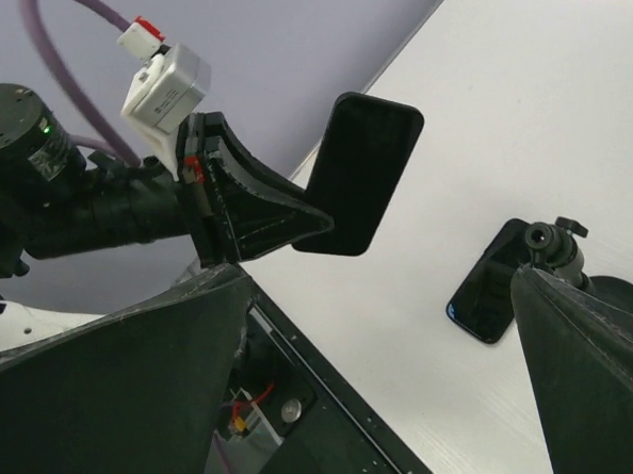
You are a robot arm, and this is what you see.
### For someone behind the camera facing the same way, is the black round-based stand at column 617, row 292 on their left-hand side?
no

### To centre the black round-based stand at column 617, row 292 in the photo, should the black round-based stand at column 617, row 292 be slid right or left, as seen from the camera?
left

